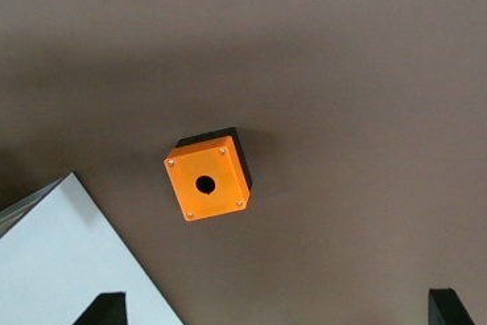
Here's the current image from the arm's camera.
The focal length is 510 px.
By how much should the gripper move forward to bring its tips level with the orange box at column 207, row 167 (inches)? About 15.3 in.
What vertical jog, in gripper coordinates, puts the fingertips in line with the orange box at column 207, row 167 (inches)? It's 1.7 in down.
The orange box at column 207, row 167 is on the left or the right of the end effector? I'm going with left.
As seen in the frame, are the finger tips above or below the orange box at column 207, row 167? In the frame, the finger tips are below the orange box at column 207, row 167.
